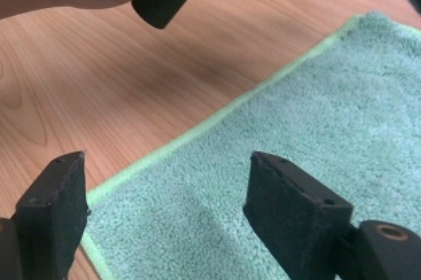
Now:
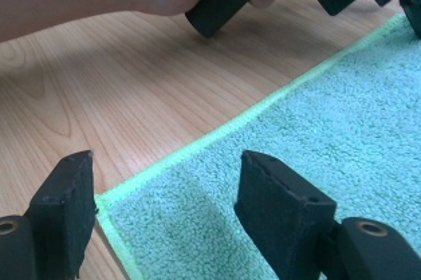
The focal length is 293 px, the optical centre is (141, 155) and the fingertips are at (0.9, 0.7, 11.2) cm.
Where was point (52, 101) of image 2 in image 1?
[29, 111]
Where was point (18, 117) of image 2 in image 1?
out of view
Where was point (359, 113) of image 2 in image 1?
[316, 114]
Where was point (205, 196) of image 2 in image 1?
[172, 197]
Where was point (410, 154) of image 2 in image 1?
[359, 152]
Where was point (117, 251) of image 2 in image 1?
[89, 253]
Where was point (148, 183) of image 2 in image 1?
[117, 188]
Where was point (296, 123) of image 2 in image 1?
[258, 126]
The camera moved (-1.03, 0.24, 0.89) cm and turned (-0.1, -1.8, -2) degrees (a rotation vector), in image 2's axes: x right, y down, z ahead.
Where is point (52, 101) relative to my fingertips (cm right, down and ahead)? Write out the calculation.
Match in image 1: (29, 111)
Lens distortion: small, but there's too little parallax to triangulate reliably
Depth ≈ 17.6 cm
Right of the camera = (x - centre x) * depth / focal length = (52 - 141) * 17.6 / 293 = -5.3 cm
Down from the camera = (y - centre y) * depth / focal length = (101 - 155) * 17.6 / 293 = -3.2 cm
Offset = (right, down, depth) - fingertips = (-5.3, -3.2, 17.6) - (0.9, 0.7, 11.2) = (-6.2, -3.9, 6.4) cm
Between the fingers? no
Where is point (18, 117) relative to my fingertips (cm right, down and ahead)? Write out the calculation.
Match in image 1: out of view, so can't triangulate
Depth ≈ 17.0 cm
Right of the camera = (x - centre x) * depth / focal length = (18 - 141) * 17.0 / 293 = -7.1 cm
Down from the camera = (y - centre y) * depth / focal length = (117 - 155) * 17.0 / 293 = -2.2 cm
Offset = (right, down, depth) - fingertips = (-7.1, -2.2, 17.0) - (0.9, 0.7, 11.2) = (-8.0, -2.9, 5.8) cm
Between the fingers? no
